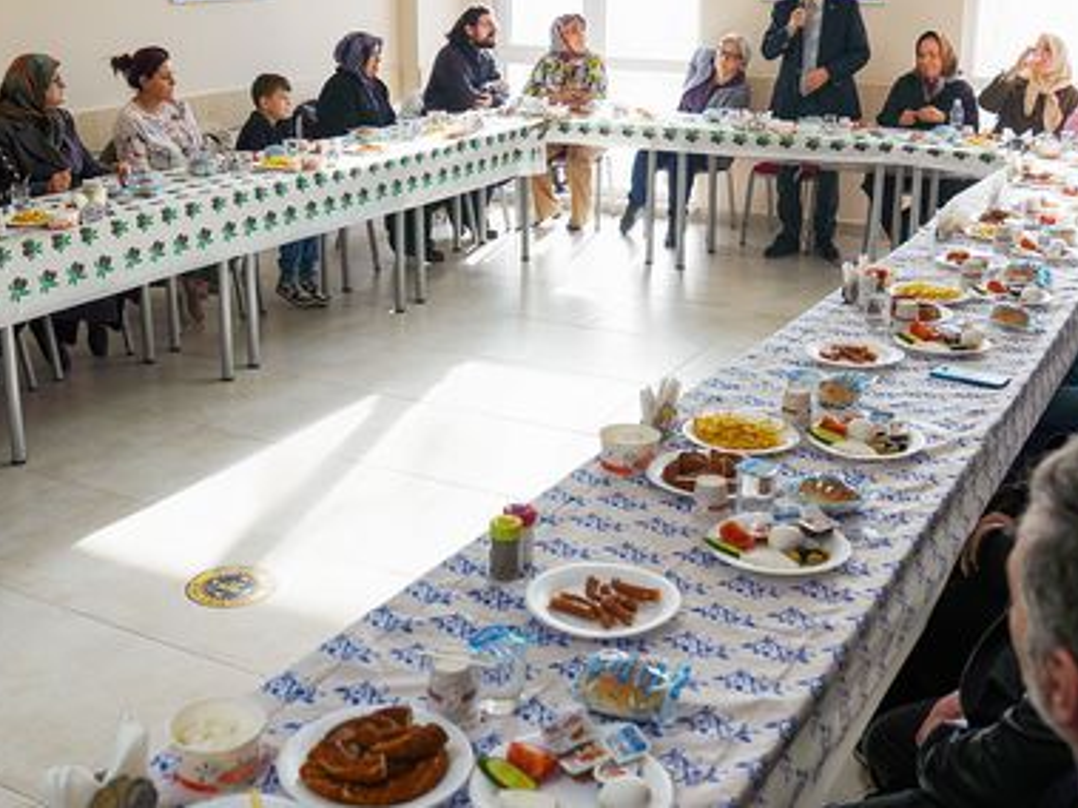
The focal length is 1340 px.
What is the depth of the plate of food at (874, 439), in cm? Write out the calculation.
Edges: (805, 430), (929, 443)
Physical span ~ 24.8 cm
Span in the image = sqrt((929 - 805)**2 + (443 - 430)**2) = 125 px
Depth = focal length * physical span / span in the image = 1340 * 24.8 / 125 = 265.9 cm
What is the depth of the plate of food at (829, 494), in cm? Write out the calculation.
Edges: (797, 481), (862, 504)
Physical span ~ 12.3 cm
Span in the image = sqrt((862 - 797)**2 + (504 - 481)**2) = 69 px
Depth = focal length * physical span / span in the image = 1340 * 12.3 / 69 = 238.9 cm
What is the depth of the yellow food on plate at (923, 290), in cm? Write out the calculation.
Edges: (892, 289), (964, 297)
Physical span ~ 20.4 cm
Span in the image = sqrt((964 - 892)**2 + (297 - 289)**2) = 72 px
Depth = focal length * physical span / span in the image = 1340 * 20.4 / 72 = 379.7 cm
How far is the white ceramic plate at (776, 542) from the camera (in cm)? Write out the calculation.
Edges: (702, 541), (851, 551)
Physical span ~ 24.2 cm
Span in the image = sqrt((851 - 702)**2 + (551 - 541)**2) = 149 px
Depth = focal length * physical span / span in the image = 1340 * 24.2 / 149 = 217.6 cm
